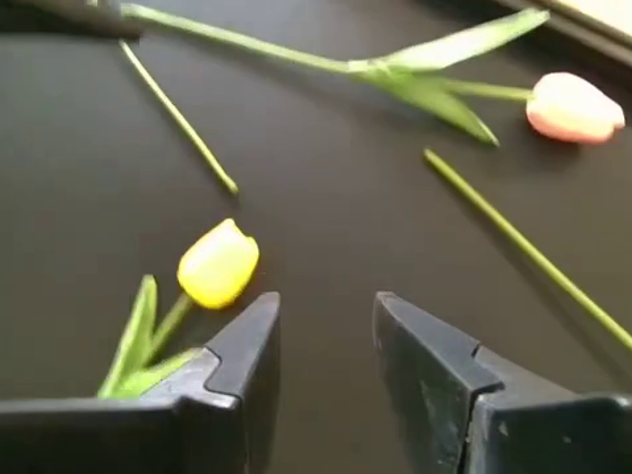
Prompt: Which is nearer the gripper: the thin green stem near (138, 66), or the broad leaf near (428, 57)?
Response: broad leaf

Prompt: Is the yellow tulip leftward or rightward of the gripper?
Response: left

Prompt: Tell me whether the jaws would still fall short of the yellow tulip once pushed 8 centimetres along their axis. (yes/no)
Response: Yes.

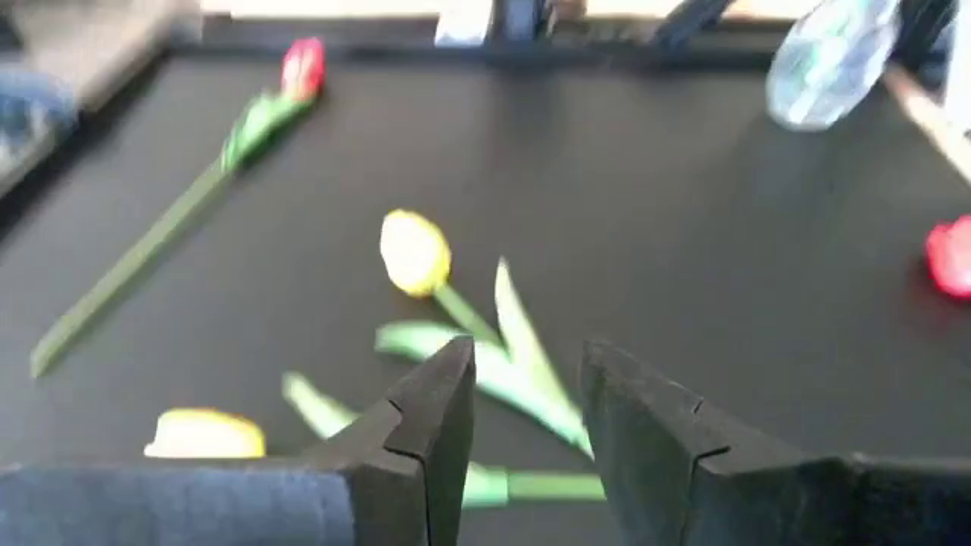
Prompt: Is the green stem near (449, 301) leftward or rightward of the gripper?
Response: left

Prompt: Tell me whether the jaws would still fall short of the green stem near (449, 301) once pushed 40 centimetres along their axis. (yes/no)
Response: No.

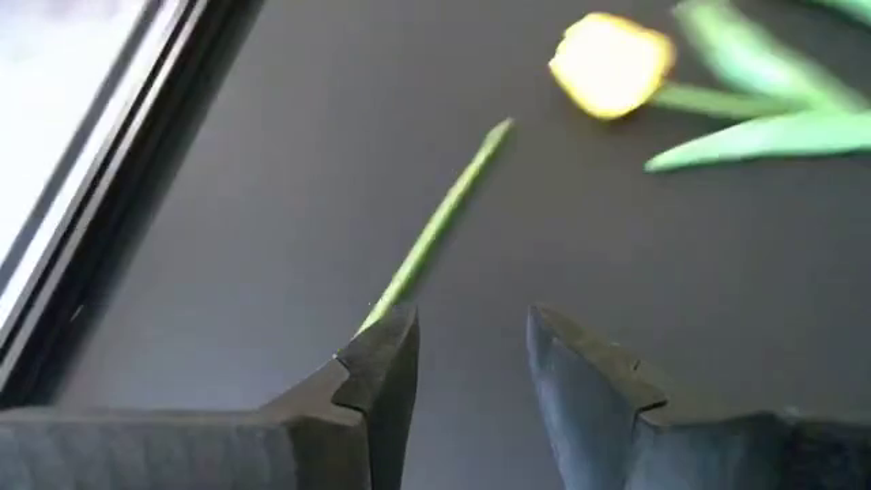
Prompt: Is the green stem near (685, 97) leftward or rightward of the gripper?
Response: right

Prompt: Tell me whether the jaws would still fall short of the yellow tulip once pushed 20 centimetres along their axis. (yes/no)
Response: No.

